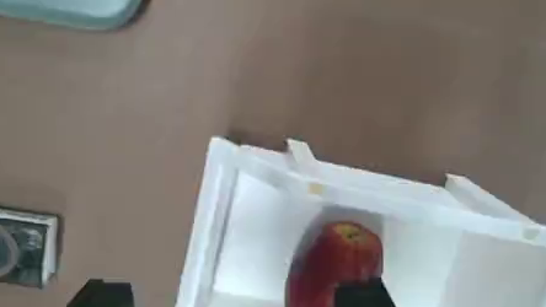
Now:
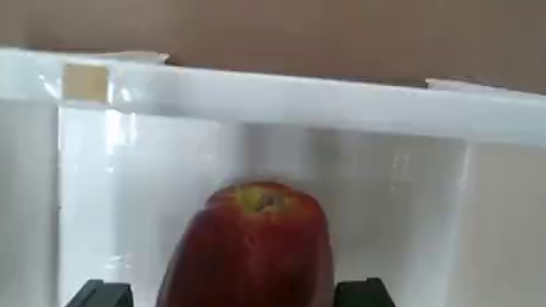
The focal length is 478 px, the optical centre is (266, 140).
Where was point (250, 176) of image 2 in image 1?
[337, 216]
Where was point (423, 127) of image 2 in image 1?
[444, 223]
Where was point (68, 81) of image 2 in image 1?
[309, 191]
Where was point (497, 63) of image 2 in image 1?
[488, 169]
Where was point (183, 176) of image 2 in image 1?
[300, 211]
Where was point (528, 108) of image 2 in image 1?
[488, 220]
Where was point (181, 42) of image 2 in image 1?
[311, 138]
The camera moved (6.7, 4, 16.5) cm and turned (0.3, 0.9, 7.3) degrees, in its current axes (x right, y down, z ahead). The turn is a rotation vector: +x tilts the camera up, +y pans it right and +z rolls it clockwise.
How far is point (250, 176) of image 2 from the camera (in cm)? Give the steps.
In image 1: (337, 216)
Lens distortion: small
With the camera's turn undone = (337, 216) rotated by (-0.3, -0.9, -7.3) degrees = (339, 209)
Shift in x = 339 - 250 = 89 px
Pixels from centre = 339 - 266 = 73 px
Depth = (focal length * move right - pixels from centre * move ahead) / shift = (478 * 6.7 - 73 * 16.5) / 89 = (3202.6 - 1204.5) / 89 = 1998.1 / 89 = 22.5 cm
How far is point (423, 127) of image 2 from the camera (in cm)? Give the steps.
In image 1: (444, 223)
Lens distortion: small
With the camera's turn undone = (444, 223) rotated by (-0.3, -0.9, -7.3) degrees = (445, 202)
Shift in y = 202 - 127 = 75 px
Pixels from centre = 202 - 140 = 62 px
Depth = (focal length * move down - pixels from centre * move ahead) / shift = (478 * 4 - 62 * 16.5) / 75 = (1912 - 1023) / 75 = 889 / 75 = 11.9 cm
